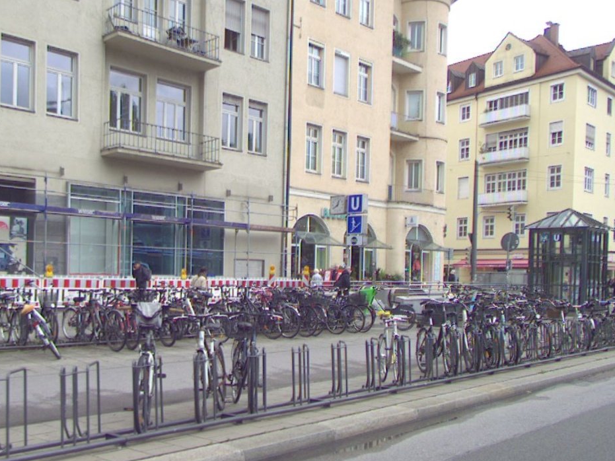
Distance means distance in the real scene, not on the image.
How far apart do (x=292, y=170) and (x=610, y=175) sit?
41.7m

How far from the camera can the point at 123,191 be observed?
75.6ft

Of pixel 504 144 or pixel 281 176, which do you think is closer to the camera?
pixel 281 176

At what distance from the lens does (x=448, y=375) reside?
962cm

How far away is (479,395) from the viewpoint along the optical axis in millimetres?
8613

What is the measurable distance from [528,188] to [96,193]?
4613 centimetres

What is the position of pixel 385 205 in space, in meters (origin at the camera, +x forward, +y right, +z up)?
(36.15, 3.95, 1.24)

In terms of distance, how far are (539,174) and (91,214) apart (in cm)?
4629

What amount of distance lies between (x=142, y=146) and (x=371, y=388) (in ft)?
58.7

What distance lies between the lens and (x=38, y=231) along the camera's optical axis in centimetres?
2040

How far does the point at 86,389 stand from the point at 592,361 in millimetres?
8867

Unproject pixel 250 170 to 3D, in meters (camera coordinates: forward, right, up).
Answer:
(28.29, -2.51, 2.48)

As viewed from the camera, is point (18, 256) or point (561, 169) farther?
point (561, 169)

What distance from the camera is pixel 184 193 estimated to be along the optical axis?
25.2 m

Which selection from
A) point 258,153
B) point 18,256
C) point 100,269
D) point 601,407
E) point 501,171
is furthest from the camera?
point 501,171

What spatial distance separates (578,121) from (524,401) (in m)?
53.1

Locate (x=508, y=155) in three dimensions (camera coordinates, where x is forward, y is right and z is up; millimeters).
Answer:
(60964, 16816, 6039)

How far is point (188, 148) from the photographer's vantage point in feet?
85.2

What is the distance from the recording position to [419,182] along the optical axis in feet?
128

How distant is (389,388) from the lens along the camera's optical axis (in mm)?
8329

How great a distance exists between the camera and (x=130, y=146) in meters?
23.8

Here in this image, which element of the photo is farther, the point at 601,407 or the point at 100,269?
the point at 100,269

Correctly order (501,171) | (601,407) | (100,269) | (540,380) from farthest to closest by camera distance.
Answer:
1. (501,171)
2. (100,269)
3. (540,380)
4. (601,407)
